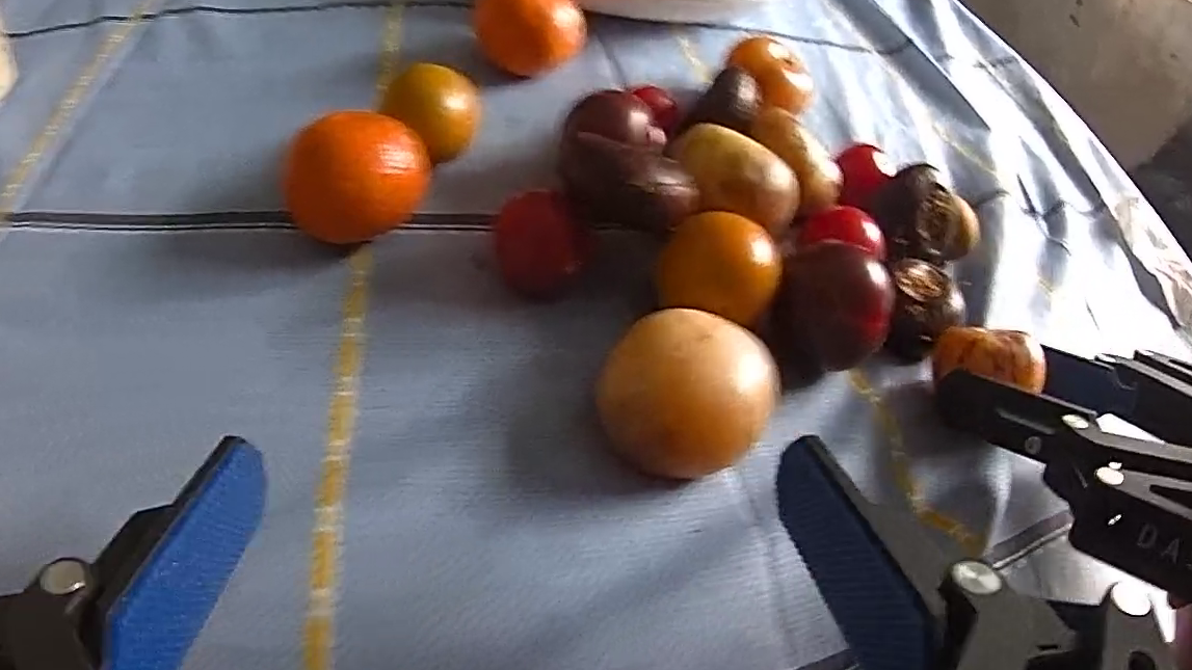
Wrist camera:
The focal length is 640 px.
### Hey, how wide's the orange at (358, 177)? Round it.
~5 centimeters

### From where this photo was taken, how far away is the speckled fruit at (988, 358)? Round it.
~16 centimeters

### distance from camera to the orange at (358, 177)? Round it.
~18 centimeters

